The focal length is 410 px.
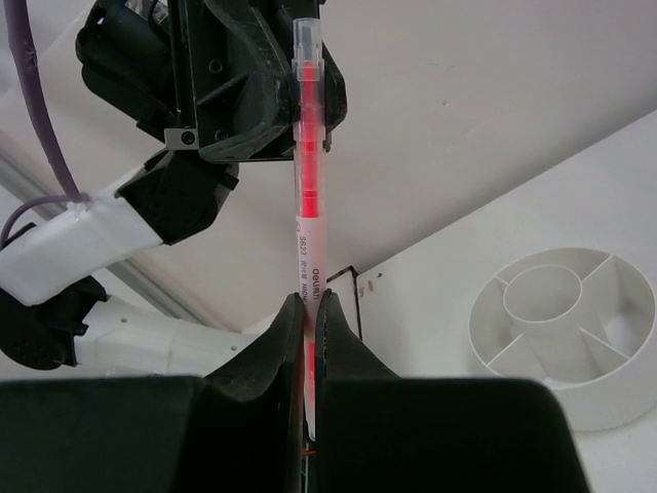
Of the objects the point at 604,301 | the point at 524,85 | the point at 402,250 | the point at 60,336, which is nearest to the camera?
the point at 604,301

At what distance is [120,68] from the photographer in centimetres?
24.9

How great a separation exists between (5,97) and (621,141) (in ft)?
2.836

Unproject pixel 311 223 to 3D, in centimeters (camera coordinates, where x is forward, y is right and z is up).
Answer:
(12.8, -0.6, 0.8)

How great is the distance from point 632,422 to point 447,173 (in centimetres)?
41.9

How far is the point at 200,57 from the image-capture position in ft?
0.573

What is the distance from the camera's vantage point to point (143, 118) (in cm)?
26.8

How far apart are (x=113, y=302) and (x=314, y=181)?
39.3cm

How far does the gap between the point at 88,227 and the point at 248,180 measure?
344mm

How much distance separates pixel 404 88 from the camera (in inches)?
22.74

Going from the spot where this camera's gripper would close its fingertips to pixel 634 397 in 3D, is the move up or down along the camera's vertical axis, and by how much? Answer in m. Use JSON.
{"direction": "down", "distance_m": 0.093}

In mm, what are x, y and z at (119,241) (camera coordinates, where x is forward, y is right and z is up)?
(324, -170, 6)

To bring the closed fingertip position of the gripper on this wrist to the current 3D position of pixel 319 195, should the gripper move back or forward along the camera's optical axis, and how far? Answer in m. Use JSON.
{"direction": "back", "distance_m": 0.024}

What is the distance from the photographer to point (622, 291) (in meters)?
0.345

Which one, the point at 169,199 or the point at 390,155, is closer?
the point at 169,199

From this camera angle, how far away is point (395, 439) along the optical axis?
1.21 inches

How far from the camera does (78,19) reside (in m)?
0.517

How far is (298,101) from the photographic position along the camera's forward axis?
11.9cm

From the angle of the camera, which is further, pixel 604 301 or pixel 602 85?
pixel 602 85

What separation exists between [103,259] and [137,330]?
0.356ft

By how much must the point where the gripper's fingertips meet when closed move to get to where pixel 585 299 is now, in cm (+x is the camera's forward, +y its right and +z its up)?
(16.6, 20.5, -2.0)

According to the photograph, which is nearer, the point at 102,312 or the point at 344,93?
the point at 344,93

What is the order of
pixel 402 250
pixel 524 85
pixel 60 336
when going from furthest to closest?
1. pixel 402 250
2. pixel 524 85
3. pixel 60 336

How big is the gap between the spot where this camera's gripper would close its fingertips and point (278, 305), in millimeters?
662

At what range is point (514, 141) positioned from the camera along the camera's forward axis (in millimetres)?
624

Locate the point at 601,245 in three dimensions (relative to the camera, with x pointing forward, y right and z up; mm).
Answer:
(469, 316, 4)

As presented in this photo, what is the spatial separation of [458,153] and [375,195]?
145 mm
